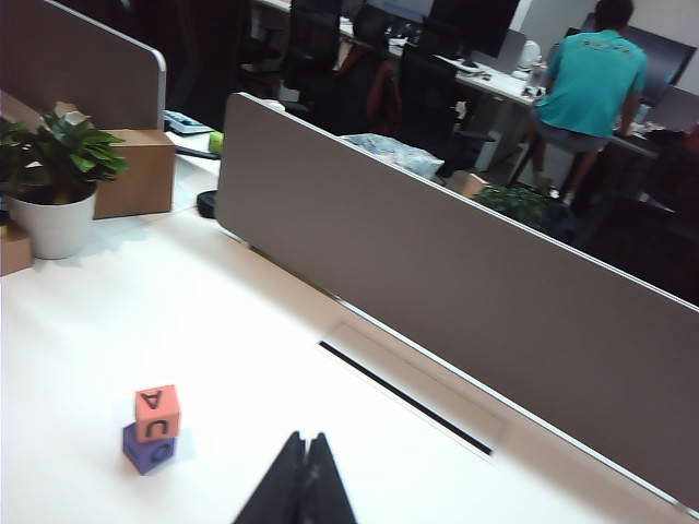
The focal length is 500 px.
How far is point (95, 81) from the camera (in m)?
1.223
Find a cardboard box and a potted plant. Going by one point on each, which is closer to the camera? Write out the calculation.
Cardboard box: at (137, 174), depth: about 109.8 cm
Potted plant: at (55, 180), depth: about 91.1 cm
Depths: 91.1 < 109.8
Closer: potted plant
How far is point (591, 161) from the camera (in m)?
3.136
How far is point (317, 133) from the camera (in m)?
0.937
